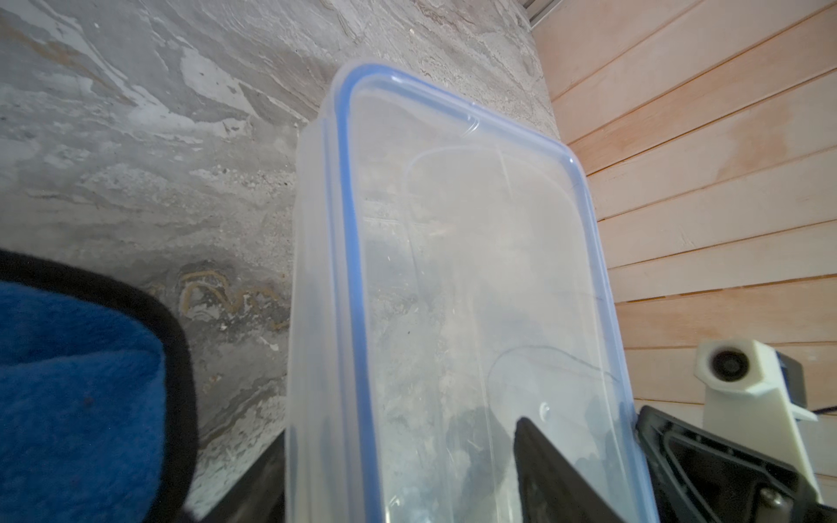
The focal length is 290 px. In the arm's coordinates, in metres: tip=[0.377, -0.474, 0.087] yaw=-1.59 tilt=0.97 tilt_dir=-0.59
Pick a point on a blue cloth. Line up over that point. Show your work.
Blue cloth: at (83, 373)
Going straight down, the gripper lands at: (327, 409)
Gap right in the image ~ -0.083 m
Gap up in the image ~ 0.018 m
Image right, in the arm's axes = (cos(yaw), sin(yaw)) = (cos(-1.59), sin(-1.59)) = (-0.019, -1.000)
Image up, in the arm's axes = (-sin(yaw), cos(yaw)) = (1.000, -0.019)
Move = gap right * image right + gap up * image up = -0.083 * (-0.019, -1.000) + 0.018 * (1.000, -0.019) = (0.020, 0.083) m
Target = tip + move = (0.377, -0.474) + (0.020, 0.083) = (0.397, -0.391) m
Length of the move = sqrt(0.020**2 + 0.083**2) = 0.085 m
Lined up before moving (within 0.02 m)? 0.085 >= 0.02, so no
